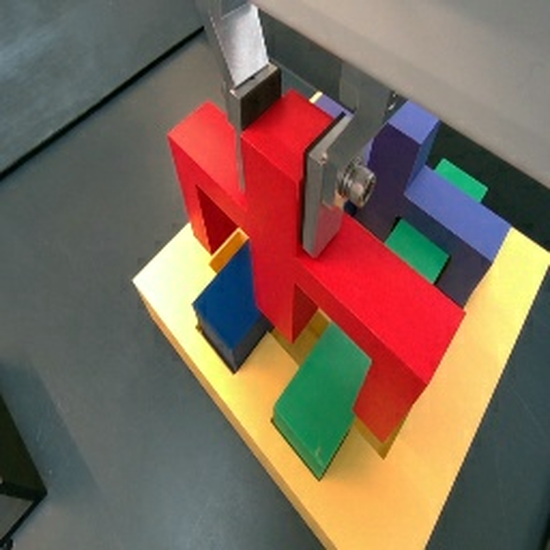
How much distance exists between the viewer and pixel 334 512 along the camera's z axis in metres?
0.191

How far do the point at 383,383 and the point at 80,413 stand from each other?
0.801 feet

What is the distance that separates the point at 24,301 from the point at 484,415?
1.340 ft

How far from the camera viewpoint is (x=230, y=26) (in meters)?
0.115

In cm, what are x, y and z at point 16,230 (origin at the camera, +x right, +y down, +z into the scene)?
(-26.3, -3.4, 34.5)

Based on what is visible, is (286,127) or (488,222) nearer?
(286,127)

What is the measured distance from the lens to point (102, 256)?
0.331 metres

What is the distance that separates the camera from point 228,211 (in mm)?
170

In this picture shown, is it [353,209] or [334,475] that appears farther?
[353,209]

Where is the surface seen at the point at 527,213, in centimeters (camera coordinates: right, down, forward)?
(25.1, -4.4, 32.2)

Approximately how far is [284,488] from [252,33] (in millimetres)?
202

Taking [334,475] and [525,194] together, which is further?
[525,194]

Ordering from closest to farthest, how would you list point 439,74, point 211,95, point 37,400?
1. point 439,74
2. point 37,400
3. point 211,95

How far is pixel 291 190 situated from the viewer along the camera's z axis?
12.2 centimetres

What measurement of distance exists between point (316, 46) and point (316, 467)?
0.373 metres

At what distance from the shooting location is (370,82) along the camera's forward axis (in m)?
0.093

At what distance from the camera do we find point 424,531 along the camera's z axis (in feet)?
0.610

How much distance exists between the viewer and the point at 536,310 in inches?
11.74

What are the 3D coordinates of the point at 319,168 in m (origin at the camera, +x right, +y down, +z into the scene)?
(0.017, -0.026, 0.110)

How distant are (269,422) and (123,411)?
0.132 m

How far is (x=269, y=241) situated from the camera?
0.154 meters

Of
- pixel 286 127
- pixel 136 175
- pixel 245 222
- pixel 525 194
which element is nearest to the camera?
pixel 286 127

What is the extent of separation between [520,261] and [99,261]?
36.8 centimetres
